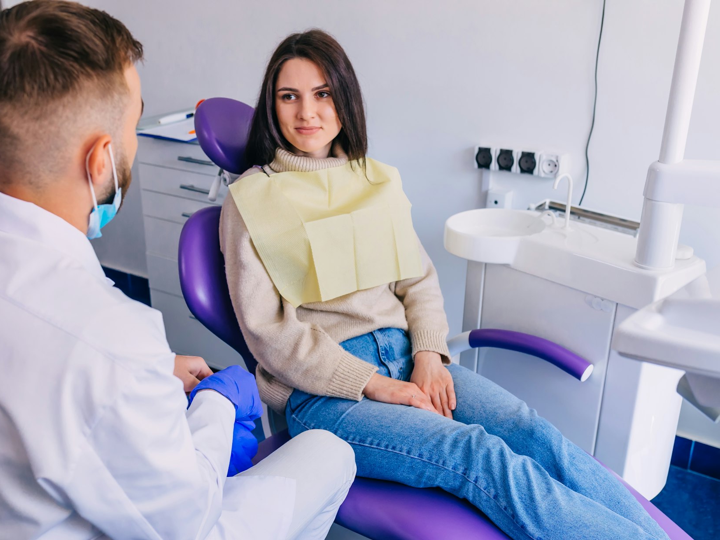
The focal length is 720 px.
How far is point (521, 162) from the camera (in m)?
1.997
